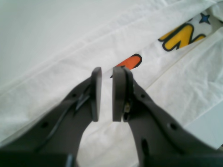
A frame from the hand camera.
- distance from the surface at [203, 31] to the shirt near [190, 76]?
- 85 millimeters
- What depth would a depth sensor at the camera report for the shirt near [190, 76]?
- 219 millimeters
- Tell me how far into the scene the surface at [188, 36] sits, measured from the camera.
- 223 millimeters
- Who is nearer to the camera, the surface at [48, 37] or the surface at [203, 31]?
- the surface at [48, 37]
